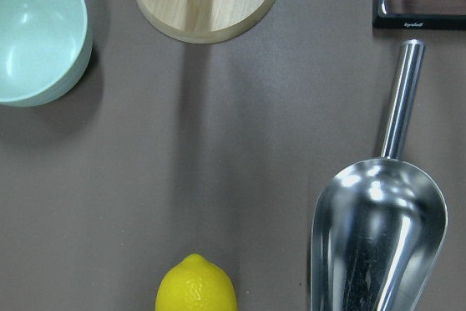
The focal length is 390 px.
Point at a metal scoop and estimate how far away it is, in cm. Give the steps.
Position in the image: (379, 226)
Edge pixels: (339, 173), (446, 214)
Apparent size = sqrt((446 - 339)^2 + (214 - 173)^2) = 115 px
Real size: about 8.4 cm
Distance = focal length * real size / apparent size = 390 * 8.4 / 115 = 28.5 cm
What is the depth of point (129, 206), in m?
0.361
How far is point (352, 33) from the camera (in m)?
0.361
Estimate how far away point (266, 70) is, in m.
0.365
